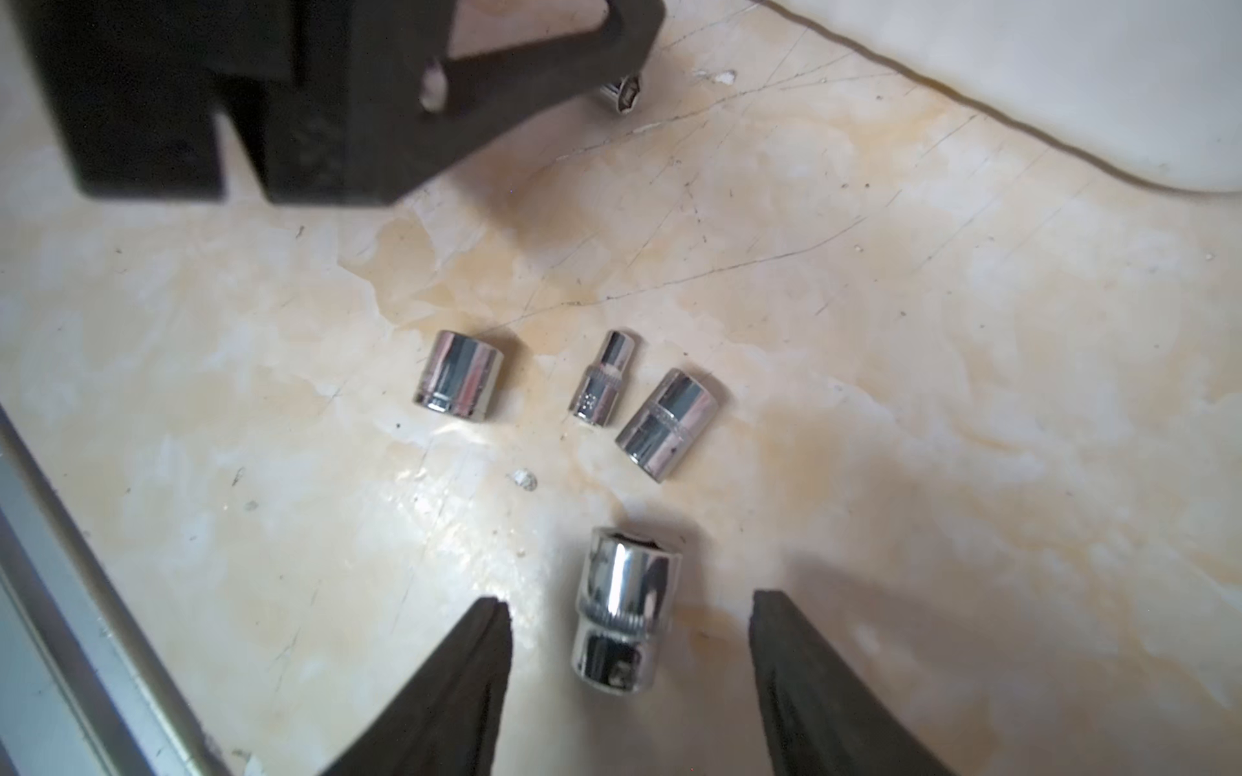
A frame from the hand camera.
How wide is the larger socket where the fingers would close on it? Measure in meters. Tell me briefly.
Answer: Approximately 0.022 m.
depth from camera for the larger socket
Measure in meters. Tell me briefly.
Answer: Around 0.100 m.
